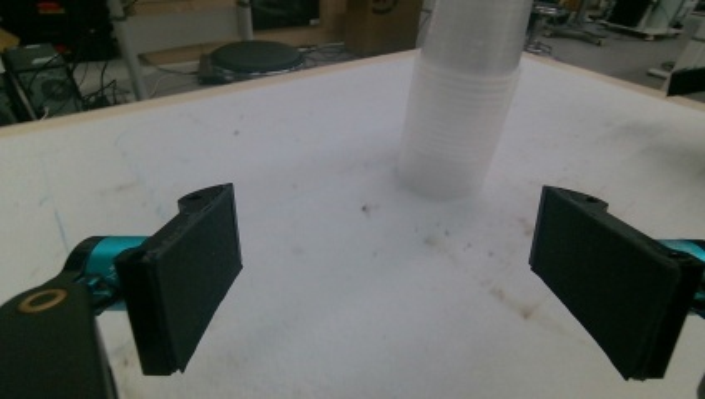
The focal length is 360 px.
| depth reading for the spot at (x=423, y=93) | 23.9 centimeters. |
| the spot at (x=569, y=369) camera distance | 17.1 centimeters. |
| depth of the spot at (x=12, y=193) | 24.4 centimeters. |
| measured depth of the spot at (x=386, y=27) | 253.1 centimeters. |
| depth reading for the spot at (x=5, y=290) | 18.4 centimeters. |
